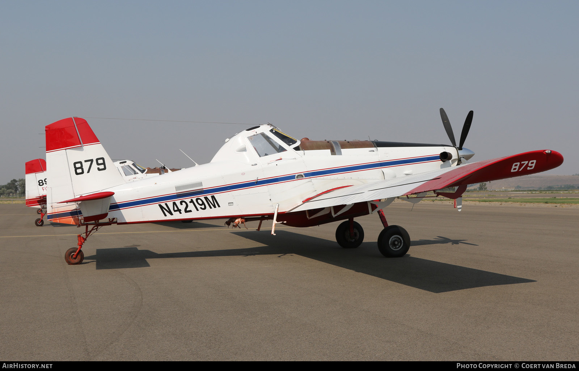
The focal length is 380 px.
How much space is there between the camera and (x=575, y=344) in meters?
3.88

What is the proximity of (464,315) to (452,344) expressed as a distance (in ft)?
3.65

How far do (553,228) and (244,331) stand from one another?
1607 cm

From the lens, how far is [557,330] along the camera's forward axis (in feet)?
14.0

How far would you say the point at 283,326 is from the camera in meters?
4.48

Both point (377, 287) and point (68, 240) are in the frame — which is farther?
point (68, 240)

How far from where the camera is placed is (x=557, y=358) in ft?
11.6

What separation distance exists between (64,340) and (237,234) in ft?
33.7

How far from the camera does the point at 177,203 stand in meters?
8.59

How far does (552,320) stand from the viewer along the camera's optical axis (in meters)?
4.62

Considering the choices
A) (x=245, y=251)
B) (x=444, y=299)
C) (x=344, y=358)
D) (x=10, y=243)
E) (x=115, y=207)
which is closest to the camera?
(x=344, y=358)

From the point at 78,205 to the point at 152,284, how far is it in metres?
2.91

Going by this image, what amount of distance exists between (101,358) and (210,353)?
3.29 ft

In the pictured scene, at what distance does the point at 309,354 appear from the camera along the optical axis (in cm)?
366

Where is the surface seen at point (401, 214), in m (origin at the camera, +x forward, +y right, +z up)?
(26.34, 7.79, -2.01)

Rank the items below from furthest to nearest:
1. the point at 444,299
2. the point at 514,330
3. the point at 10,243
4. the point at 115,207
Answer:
the point at 10,243 → the point at 115,207 → the point at 444,299 → the point at 514,330

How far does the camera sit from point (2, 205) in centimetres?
5597

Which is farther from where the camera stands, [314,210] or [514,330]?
[314,210]

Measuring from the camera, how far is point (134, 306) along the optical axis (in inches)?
212

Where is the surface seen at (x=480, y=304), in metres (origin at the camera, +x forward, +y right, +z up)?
(5.32, 2.67, -1.67)

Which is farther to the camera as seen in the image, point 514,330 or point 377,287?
point 377,287

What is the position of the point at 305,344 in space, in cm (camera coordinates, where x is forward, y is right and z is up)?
(393, 16, -164)

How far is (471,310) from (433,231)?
10.5m
